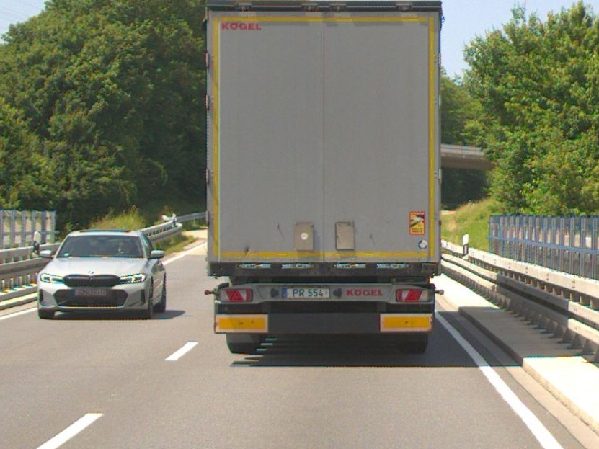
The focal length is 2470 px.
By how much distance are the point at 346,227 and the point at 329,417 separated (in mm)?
6734

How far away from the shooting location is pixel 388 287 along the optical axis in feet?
87.0

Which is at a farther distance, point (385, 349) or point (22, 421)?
point (385, 349)

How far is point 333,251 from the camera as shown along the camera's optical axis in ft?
86.1

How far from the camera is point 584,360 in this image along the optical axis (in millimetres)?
25700

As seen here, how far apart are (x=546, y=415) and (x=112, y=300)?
70.6 feet

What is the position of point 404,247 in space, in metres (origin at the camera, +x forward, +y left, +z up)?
(26.23, -1.11, -0.24)

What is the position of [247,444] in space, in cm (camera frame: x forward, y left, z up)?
(1750, 37, -155)

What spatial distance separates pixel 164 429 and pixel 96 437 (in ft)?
2.97

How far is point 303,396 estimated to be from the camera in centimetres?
2203

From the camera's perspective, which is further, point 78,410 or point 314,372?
point 314,372

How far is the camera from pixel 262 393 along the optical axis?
22325 millimetres

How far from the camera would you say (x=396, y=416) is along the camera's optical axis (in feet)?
64.8

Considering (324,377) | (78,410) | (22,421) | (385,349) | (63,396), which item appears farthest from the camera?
(385,349)

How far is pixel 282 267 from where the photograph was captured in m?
26.3

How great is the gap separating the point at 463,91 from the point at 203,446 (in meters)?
9.58

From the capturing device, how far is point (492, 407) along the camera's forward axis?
67.7ft

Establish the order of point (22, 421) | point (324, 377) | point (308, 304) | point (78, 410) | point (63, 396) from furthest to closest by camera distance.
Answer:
1. point (308, 304)
2. point (324, 377)
3. point (63, 396)
4. point (78, 410)
5. point (22, 421)

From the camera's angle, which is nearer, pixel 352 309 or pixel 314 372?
pixel 314 372

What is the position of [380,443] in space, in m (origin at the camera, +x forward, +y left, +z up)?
(17.63, -0.58, -1.56)

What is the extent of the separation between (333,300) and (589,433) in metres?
9.19

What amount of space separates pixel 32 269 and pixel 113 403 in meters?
29.7

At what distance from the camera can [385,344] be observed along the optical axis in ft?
98.8
